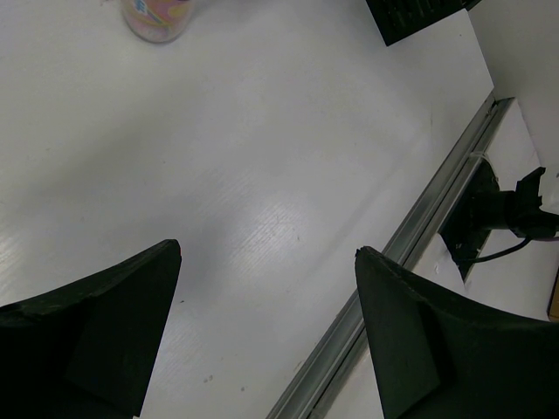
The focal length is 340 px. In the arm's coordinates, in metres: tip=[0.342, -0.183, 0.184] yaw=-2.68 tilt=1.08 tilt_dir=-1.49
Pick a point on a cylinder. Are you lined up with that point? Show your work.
Cylinder: at (157, 16)
Where the gripper would land if lowered vertically: (158, 244)
Error right in the image: about -0.020 m
Error up in the image: about 0.172 m
Image right, in the arm's axes = (cos(yaw), sin(yaw)) = (cos(-2.68), sin(-2.68)) = (-0.895, -0.445)
Image up, in the arm's axes = (-sin(yaw), cos(yaw)) = (0.445, -0.895)
Move = error right * image right + error up * image up = -0.020 * (-0.895, -0.445) + 0.172 * (0.445, -0.895) = (0.094, -0.145) m
Goal = tip + move = (0.342, -0.183) + (0.094, -0.145) = (0.436, -0.328) m
Length of the move = sqrt(0.094^2 + (-0.145)^2) = 0.173 m
Lined up (within 0.02 m)? 0.173 >= 0.02, so no
